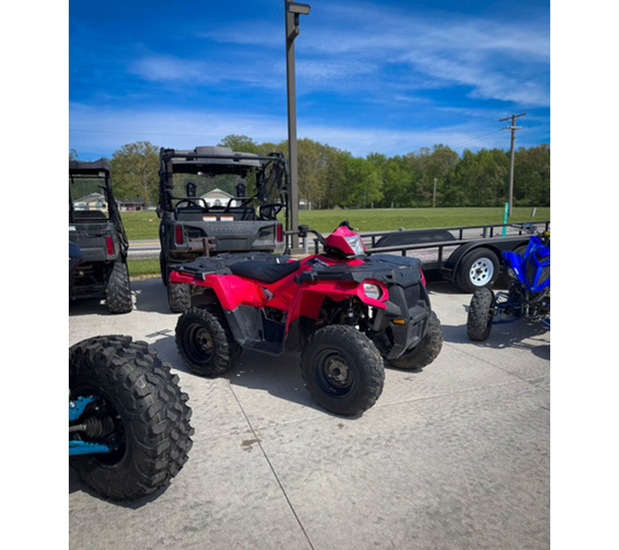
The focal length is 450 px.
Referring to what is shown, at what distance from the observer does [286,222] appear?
7.86 m

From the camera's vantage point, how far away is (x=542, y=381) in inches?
149

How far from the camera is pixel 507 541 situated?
203cm

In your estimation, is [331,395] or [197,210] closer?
[331,395]

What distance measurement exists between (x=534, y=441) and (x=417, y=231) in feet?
17.6

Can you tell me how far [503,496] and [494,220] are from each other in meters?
40.3

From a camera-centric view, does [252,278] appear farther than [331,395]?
Yes

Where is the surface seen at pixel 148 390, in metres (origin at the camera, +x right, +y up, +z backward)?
(-0.75, -0.54, -2.10)

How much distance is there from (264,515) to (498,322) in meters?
3.62

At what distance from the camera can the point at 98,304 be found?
23.8 ft

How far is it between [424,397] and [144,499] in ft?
7.00

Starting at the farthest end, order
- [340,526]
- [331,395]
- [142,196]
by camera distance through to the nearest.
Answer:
[142,196], [331,395], [340,526]

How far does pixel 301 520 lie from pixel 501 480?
3.69 ft

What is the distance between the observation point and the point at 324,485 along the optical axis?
244cm

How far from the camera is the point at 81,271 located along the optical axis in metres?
6.62

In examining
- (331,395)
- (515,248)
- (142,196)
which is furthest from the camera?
(142,196)

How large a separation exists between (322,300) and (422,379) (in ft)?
3.82

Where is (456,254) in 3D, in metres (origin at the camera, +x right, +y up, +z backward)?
(2.35, 0.33, -7.23)

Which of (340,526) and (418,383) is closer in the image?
(340,526)

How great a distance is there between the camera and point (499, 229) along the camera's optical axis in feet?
45.8

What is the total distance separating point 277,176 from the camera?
7664mm

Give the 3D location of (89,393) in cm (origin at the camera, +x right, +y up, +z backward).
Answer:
(-108, -58, -221)

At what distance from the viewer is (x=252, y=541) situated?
2045 millimetres
